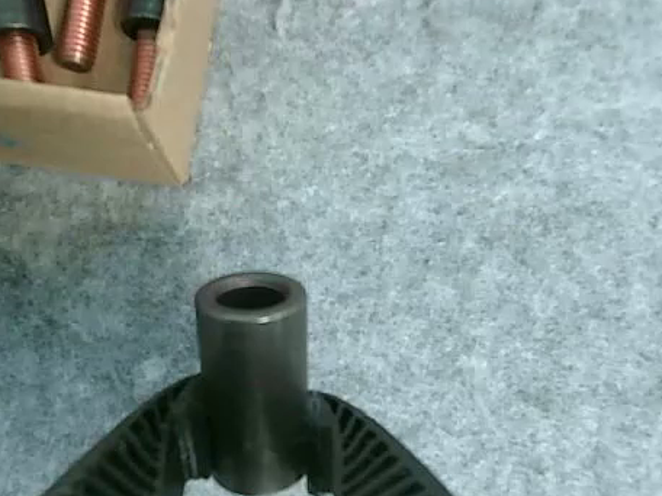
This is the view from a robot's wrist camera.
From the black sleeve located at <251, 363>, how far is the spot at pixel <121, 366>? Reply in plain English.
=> Going straight from the black sleeve located at <251, 363> to the spot at pixel <121, 366> covers 7.3cm.
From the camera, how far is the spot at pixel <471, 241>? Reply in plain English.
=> The range from the camera to the spot at pixel <471, 241> is 17.1cm.
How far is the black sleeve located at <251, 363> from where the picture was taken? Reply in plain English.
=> The depth of the black sleeve located at <251, 363> is 10.4cm.
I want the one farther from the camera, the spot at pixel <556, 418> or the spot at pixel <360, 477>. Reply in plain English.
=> In terms of distance to the camera, between the spot at pixel <556, 418> and the spot at pixel <360, 477> the larger belongs to the spot at pixel <556, 418>.
